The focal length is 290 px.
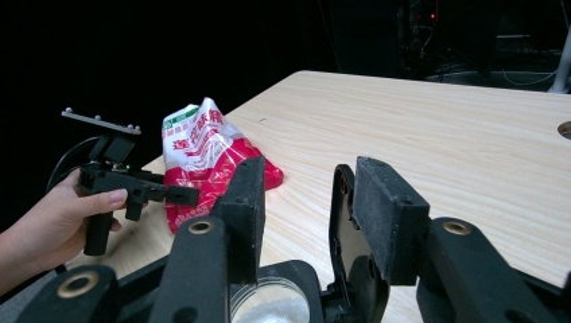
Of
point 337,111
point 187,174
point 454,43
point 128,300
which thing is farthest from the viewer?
point 454,43

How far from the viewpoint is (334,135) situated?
46.0cm

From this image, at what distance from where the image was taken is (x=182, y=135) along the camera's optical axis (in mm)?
437

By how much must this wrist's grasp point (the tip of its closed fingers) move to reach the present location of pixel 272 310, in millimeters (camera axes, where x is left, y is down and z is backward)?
(17, 98, -91)

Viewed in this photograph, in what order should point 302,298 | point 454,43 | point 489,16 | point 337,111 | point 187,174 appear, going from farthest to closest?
point 454,43 → point 489,16 → point 337,111 → point 187,174 → point 302,298

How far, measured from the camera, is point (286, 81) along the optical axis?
0.697m

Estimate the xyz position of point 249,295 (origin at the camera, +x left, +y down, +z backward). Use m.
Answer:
(0.024, 0.091, -0.197)

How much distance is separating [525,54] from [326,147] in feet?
6.008

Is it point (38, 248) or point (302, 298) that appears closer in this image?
point (302, 298)

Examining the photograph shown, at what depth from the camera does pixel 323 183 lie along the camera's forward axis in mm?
376

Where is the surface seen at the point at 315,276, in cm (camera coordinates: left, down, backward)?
(-1.9, 7.3, -18.4)

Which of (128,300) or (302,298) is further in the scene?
(302,298)

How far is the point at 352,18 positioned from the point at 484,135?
126.0 cm

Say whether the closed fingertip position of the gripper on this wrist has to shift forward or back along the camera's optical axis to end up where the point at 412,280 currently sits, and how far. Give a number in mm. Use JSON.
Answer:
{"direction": "back", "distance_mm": 36}

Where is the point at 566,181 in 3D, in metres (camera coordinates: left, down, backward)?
(-0.275, 0.019, -0.285)

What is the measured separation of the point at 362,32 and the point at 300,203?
134.2 centimetres

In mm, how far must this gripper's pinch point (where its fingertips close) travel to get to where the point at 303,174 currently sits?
292

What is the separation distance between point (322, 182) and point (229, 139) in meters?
0.144

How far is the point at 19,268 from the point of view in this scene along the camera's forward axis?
29.3cm

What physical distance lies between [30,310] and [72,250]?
13.37 inches

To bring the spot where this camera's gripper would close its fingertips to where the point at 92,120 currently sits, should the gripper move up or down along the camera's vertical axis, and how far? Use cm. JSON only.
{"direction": "up", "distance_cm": 5.2}

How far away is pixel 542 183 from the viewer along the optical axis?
0.289m

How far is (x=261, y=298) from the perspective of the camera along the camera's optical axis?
20.1 centimetres

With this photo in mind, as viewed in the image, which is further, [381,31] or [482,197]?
[381,31]

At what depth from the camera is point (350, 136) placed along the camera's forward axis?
0.443 meters

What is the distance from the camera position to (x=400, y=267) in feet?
0.250

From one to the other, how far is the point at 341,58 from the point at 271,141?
123.0cm
